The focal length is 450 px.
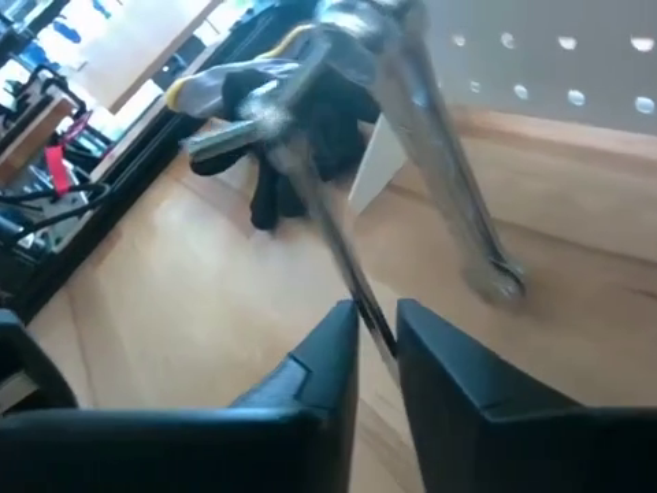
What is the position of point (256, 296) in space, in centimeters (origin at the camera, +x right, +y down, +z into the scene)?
(-4.1, 2.8, 25.8)

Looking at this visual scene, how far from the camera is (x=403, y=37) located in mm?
89

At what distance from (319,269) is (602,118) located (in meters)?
0.15

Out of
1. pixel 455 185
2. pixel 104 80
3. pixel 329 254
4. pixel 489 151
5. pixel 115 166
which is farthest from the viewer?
pixel 104 80

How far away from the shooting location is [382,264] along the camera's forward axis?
0.22 meters

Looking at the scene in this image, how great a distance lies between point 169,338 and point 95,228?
0.20 m

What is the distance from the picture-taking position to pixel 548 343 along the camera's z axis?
0.15m

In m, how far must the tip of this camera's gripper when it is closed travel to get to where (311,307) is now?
0.12

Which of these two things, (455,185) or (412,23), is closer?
(412,23)

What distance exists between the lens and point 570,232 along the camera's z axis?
168mm

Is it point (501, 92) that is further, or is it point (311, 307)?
point (311, 307)

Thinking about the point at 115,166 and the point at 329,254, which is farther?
the point at 115,166

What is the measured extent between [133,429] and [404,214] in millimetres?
200

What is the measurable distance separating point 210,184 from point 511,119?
245 millimetres

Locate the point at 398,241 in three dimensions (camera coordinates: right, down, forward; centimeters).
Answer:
(3.5, -0.2, 21.7)

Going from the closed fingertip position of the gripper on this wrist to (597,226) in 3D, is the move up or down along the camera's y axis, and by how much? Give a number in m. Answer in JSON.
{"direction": "up", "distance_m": 0.025}

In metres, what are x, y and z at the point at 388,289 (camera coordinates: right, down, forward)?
(0.028, 0.020, 0.206)

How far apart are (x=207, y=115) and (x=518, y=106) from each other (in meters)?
0.24

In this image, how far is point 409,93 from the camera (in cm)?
9.9

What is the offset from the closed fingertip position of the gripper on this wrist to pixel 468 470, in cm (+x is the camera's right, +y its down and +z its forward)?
(0.3, 1.4, -4.7)

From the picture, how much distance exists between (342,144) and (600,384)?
18.8 centimetres

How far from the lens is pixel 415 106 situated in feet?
0.33

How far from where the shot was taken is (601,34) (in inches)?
5.44

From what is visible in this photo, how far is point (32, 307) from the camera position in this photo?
0.43m

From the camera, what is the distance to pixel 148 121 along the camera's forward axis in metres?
0.49

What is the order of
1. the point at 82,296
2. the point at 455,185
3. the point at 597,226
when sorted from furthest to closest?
1. the point at 82,296
2. the point at 597,226
3. the point at 455,185

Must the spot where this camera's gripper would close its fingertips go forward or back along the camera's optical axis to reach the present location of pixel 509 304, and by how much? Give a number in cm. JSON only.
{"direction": "forward", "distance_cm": 5.9}
